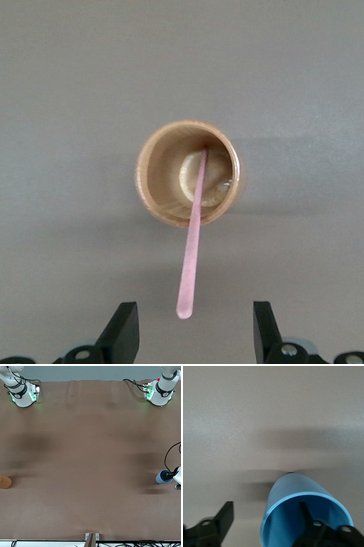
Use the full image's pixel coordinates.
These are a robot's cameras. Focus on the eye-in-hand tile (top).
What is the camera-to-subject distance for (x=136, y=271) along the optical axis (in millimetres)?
414

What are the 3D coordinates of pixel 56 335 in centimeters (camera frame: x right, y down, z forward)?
(-15.0, 18.5, 43.7)

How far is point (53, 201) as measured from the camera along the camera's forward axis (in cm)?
43.5

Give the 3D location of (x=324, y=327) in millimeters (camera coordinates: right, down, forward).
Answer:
(155, 160, 368)

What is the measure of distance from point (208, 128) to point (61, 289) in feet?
0.940

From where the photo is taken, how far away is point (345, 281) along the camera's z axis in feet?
1.190

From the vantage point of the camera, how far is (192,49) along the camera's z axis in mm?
397

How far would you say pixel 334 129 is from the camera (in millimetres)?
364

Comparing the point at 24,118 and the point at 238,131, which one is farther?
the point at 24,118

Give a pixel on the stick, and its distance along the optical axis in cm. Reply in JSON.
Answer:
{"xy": [193, 249], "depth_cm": 24.3}

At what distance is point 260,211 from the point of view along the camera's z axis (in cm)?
38.2

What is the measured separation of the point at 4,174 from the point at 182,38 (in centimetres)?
26.6

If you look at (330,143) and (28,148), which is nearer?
(330,143)

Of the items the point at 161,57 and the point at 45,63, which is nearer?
the point at 161,57

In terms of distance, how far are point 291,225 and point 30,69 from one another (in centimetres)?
35.4

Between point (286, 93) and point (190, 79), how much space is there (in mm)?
107

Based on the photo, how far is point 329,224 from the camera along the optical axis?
36.6cm

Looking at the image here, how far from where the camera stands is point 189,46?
39.7 cm
